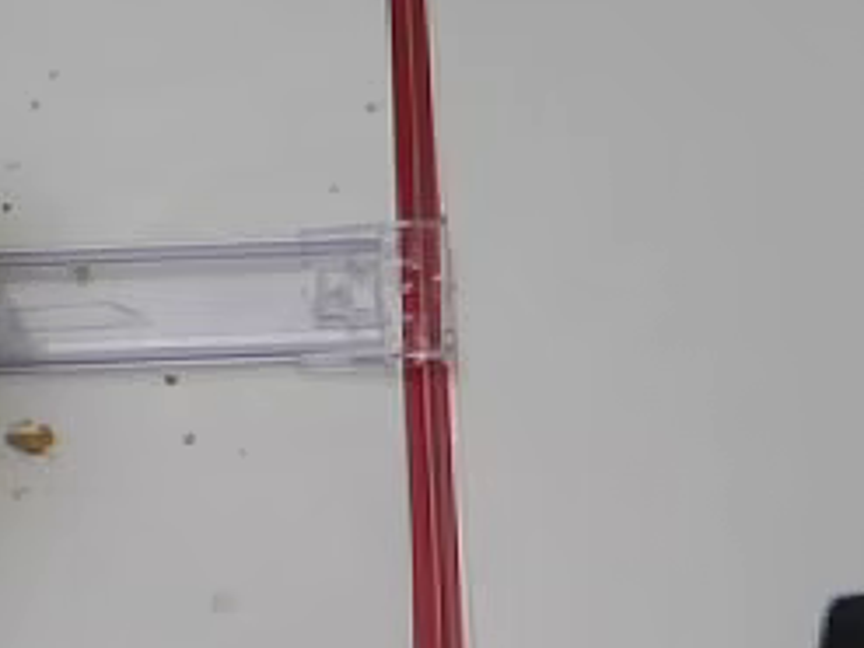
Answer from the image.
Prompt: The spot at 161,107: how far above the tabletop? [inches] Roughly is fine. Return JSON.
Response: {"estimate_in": 0}

